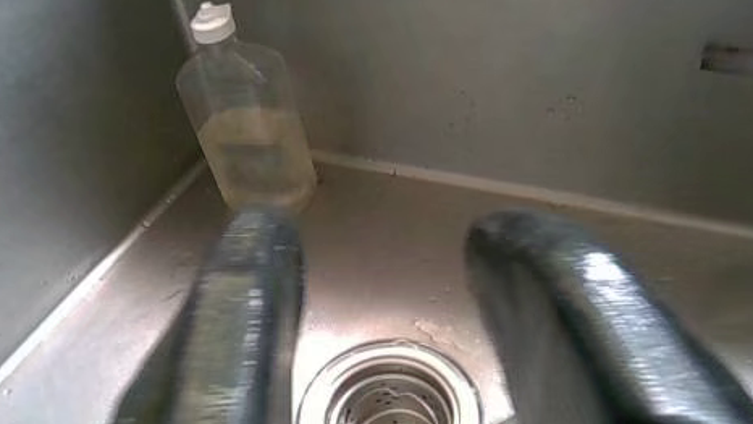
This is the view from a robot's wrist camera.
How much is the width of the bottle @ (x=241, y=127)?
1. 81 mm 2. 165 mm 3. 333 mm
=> 1. 81 mm
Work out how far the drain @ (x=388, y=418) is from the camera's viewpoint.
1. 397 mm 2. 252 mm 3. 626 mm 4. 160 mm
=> 1. 397 mm
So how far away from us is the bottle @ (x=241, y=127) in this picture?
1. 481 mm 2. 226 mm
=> 1. 481 mm
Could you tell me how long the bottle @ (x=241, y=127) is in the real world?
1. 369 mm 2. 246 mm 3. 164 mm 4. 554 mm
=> 3. 164 mm
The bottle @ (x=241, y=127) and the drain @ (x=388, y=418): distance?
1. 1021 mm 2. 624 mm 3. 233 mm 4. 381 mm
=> 3. 233 mm
